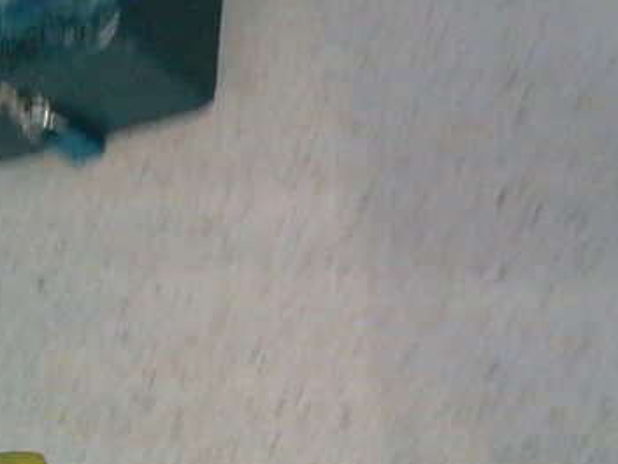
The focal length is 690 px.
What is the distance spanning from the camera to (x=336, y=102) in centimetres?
33.1

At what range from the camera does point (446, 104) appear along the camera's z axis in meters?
0.301

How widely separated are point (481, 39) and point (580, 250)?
109 millimetres

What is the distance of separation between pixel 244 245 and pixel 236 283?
0.019m

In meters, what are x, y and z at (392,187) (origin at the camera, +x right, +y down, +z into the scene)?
(0.037, -0.020, 0.302)

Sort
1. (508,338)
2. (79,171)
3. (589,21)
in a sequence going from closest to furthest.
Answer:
1. (508,338)
2. (589,21)
3. (79,171)

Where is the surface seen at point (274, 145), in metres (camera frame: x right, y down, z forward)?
(-0.016, -0.043, 0.341)

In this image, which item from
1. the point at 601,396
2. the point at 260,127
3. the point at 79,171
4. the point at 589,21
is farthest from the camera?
the point at 79,171

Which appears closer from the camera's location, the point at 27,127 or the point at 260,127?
the point at 260,127

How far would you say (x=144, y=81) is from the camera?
0.342 meters

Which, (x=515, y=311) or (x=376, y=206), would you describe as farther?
(x=376, y=206)

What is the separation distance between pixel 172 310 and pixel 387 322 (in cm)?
11.3

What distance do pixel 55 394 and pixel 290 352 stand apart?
136 millimetres

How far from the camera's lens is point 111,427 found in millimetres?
336

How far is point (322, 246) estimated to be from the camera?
1.017 ft

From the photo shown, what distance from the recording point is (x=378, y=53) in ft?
1.077

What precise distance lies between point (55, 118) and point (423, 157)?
198mm

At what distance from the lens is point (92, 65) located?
1.076 ft

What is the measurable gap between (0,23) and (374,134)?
0.628 ft

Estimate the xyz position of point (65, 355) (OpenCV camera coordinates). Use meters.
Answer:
(-0.123, 0.063, 0.365)

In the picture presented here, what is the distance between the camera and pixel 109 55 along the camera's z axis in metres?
0.320

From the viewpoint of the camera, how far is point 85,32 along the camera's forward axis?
0.316 meters
